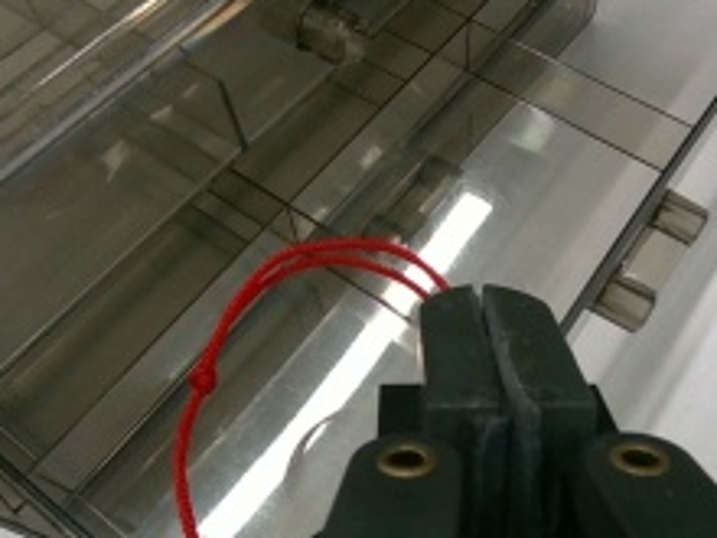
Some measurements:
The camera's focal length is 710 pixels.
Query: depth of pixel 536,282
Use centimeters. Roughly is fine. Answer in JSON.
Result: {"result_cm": 21}
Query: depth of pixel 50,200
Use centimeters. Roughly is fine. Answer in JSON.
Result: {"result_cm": 11}
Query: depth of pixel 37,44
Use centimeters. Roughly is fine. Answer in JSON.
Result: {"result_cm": 16}
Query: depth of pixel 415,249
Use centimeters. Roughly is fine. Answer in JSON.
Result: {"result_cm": 22}
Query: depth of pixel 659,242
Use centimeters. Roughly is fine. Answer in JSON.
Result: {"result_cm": 15}
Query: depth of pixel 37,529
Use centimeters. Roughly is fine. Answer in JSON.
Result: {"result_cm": 15}
